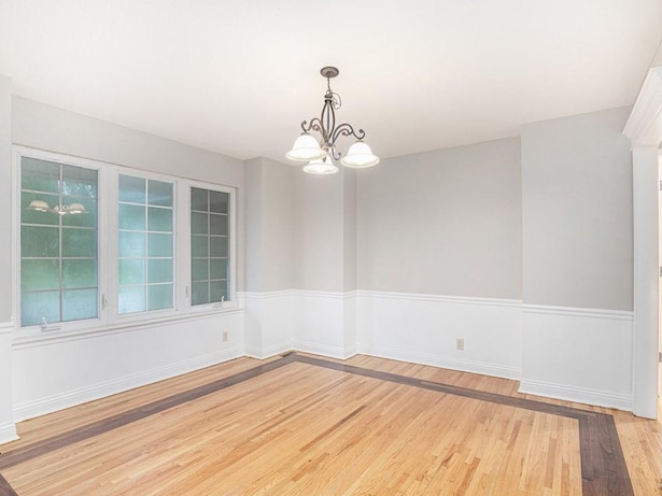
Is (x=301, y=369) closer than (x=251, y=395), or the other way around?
(x=251, y=395)

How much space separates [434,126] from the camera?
3.68m

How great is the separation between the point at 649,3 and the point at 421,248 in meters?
3.04

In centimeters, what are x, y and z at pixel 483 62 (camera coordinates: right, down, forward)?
(103, -125, 246)

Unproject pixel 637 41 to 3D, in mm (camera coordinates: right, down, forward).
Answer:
(1879, -1265, 2218)

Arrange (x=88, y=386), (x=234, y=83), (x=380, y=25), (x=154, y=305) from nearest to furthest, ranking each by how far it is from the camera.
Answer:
(x=380, y=25), (x=234, y=83), (x=88, y=386), (x=154, y=305)

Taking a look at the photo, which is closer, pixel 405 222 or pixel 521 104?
pixel 521 104

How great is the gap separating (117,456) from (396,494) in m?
1.87

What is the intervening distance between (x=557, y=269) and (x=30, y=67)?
4.57 meters

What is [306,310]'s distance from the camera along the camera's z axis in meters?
5.21

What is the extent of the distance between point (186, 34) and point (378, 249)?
340 centimetres

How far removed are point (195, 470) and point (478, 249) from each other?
350 centimetres

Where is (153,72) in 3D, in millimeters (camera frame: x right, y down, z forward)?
(-1267, -1253, 2623)

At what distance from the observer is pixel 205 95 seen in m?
3.01

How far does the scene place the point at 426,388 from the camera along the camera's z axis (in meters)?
3.69

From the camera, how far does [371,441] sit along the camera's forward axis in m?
2.66

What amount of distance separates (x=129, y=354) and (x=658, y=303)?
4864 millimetres

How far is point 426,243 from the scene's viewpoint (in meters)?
4.57

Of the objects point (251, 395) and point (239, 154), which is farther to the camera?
point (239, 154)

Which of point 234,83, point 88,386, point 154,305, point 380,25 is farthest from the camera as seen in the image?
point 154,305

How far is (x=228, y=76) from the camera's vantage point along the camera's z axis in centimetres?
269

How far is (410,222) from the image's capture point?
468 centimetres

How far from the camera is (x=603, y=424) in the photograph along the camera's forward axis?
9.38 feet
